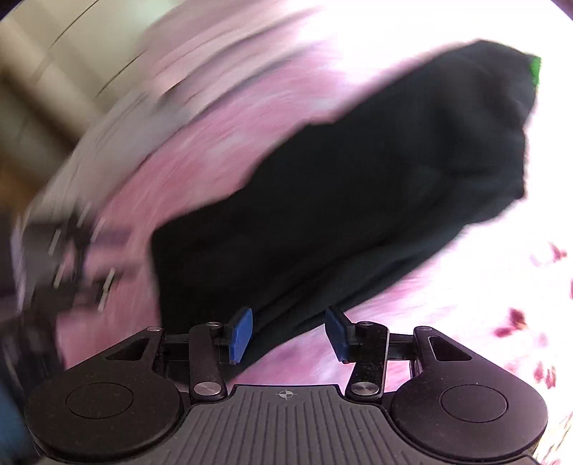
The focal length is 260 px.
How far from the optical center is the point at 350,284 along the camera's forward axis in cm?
21.5

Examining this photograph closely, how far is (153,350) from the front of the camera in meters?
0.072

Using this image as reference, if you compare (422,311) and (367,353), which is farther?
(422,311)

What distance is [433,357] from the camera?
6.4cm

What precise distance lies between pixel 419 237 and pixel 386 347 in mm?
165

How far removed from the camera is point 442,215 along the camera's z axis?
206 millimetres

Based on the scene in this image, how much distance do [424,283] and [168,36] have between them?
1.959ft

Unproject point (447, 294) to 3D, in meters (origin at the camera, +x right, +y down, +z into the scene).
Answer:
(0.148, 0.039, 0.194)

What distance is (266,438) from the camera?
0.043 m

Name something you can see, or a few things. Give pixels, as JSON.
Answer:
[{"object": "green tag", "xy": [535, 70]}]

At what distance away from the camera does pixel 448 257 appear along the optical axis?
203 millimetres

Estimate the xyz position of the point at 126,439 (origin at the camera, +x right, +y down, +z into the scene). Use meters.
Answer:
(-0.029, 0.037, 0.036)

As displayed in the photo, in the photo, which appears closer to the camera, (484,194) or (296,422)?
(296,422)

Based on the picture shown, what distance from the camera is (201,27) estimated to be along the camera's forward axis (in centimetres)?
38.5

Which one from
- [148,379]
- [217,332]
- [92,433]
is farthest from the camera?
[217,332]

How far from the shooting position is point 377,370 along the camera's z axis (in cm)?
6.4

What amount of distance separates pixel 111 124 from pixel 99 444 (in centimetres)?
65.6

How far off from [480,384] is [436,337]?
0.099ft
